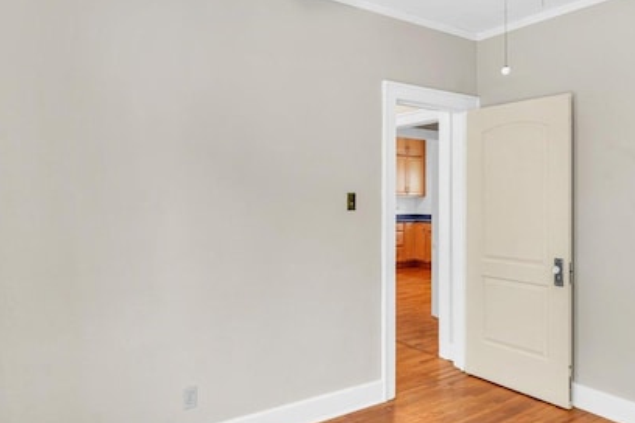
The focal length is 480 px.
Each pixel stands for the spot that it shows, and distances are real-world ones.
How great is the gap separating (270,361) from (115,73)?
71.2 inches

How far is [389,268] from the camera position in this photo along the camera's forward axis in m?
3.40

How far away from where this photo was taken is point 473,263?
383 centimetres

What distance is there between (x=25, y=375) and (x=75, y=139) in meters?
1.11

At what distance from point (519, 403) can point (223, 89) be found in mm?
2868

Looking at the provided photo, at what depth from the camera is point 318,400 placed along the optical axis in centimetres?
308

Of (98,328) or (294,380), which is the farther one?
(294,380)

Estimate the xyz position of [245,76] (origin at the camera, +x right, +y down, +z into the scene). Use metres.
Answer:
(-0.42, -0.78, 2.76)

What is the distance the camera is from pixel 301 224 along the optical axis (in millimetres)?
3000

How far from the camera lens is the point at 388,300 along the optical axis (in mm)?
3391

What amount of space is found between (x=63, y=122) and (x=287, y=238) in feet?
4.44

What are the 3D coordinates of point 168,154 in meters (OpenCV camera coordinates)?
(-0.78, -0.30, 2.54)

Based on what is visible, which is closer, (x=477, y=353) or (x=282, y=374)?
(x=282, y=374)

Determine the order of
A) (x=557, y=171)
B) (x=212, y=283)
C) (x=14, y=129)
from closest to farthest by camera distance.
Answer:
(x=14, y=129) → (x=212, y=283) → (x=557, y=171)

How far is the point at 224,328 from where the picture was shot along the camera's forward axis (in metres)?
2.73

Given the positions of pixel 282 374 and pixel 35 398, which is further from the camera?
pixel 282 374

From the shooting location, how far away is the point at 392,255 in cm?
336

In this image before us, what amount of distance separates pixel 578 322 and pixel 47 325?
10.6ft

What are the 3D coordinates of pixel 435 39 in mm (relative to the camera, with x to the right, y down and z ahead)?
(897, -1318, 3651)

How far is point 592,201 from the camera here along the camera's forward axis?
324 cm

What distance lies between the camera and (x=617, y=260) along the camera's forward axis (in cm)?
311

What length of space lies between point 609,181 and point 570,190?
0.23 meters

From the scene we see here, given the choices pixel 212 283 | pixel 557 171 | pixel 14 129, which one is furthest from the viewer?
pixel 557 171
